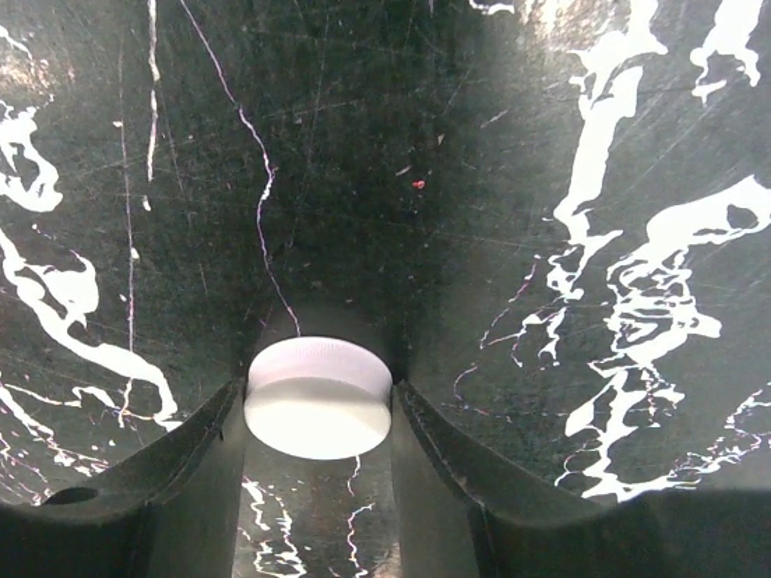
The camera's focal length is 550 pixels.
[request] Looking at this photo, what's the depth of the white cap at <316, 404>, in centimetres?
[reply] That's 13.6cm.
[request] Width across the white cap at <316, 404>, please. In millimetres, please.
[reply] Something like 35mm.
